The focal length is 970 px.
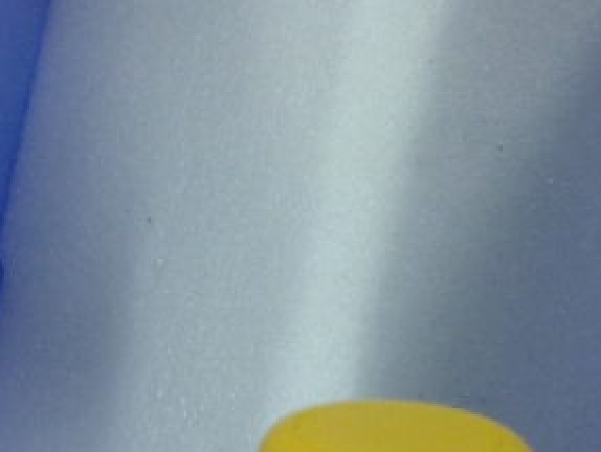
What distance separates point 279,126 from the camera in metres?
0.24

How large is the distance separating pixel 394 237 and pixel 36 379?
9.5 centimetres

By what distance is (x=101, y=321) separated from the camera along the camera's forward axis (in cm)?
23.8

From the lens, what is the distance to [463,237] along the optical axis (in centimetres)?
24.7

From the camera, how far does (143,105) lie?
0.786ft

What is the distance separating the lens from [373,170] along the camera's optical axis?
245mm

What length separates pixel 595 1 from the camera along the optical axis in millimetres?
251

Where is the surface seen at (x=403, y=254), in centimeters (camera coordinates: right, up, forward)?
(2.6, -0.7, 24.5)

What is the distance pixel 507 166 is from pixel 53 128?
113mm

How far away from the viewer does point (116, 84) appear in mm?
239

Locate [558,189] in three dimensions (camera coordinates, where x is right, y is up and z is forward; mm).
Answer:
(65, 9, 249)

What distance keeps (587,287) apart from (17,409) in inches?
5.73

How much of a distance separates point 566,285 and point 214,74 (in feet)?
0.34

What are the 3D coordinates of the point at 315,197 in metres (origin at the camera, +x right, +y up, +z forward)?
(0.004, 0.007, 0.244)

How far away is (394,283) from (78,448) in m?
0.09

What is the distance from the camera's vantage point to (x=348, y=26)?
245mm

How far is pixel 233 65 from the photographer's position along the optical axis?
242 mm
